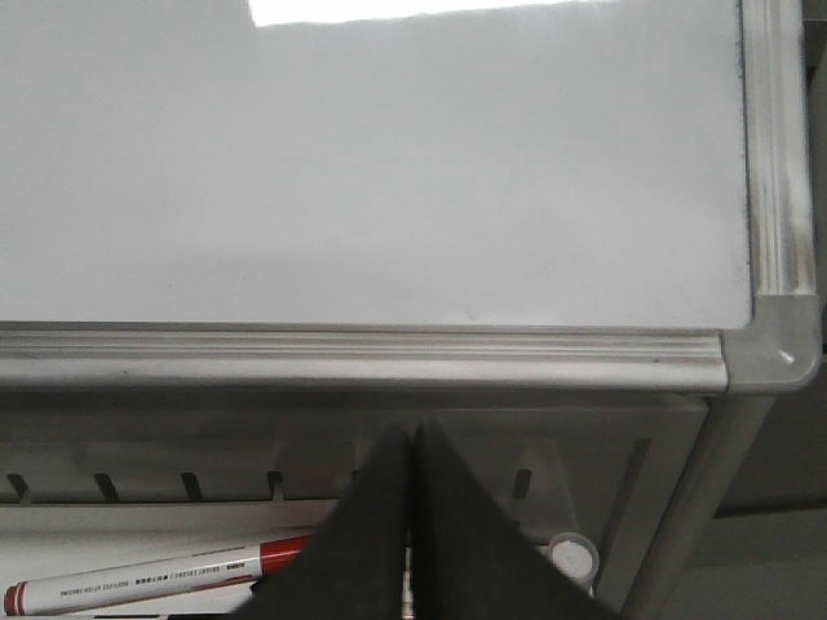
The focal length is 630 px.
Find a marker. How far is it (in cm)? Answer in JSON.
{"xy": [213, 568], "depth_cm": 29.4}
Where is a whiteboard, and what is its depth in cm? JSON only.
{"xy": [514, 167], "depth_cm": 19.9}
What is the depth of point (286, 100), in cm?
19.9
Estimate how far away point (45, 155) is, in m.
0.195
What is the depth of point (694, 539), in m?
0.303
